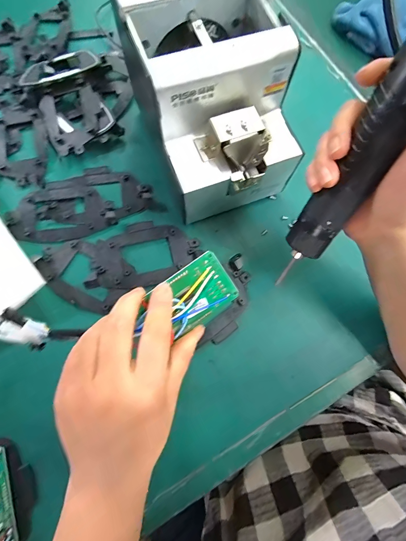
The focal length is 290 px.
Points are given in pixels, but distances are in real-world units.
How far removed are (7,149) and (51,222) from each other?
11.3 centimetres

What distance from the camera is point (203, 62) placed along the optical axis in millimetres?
205

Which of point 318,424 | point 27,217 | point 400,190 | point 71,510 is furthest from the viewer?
point 318,424

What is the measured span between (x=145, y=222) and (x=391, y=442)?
0.40m

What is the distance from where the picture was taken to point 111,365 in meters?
0.19

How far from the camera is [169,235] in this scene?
321 mm

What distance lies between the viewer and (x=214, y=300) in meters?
0.24

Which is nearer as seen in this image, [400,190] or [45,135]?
[400,190]

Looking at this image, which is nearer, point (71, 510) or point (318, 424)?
point (71, 510)

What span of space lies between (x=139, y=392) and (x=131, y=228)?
19.0 cm

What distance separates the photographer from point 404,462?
0.30 metres

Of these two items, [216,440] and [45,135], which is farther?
[45,135]

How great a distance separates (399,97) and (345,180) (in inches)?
2.19

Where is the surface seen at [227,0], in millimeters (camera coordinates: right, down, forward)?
(22, -244, 237)

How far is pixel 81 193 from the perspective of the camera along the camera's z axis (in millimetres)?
326

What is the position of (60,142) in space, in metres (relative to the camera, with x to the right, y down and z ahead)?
(-0.172, -0.157, 0.340)

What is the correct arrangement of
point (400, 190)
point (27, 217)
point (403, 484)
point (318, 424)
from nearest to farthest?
1. point (400, 190)
2. point (403, 484)
3. point (27, 217)
4. point (318, 424)

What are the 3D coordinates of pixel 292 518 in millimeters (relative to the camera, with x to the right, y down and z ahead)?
(95, 259, 320)

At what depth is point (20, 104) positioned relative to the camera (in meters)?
0.35

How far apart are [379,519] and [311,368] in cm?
12.4

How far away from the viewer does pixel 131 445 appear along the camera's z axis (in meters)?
0.18

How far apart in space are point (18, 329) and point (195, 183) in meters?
0.18

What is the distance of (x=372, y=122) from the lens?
177 mm
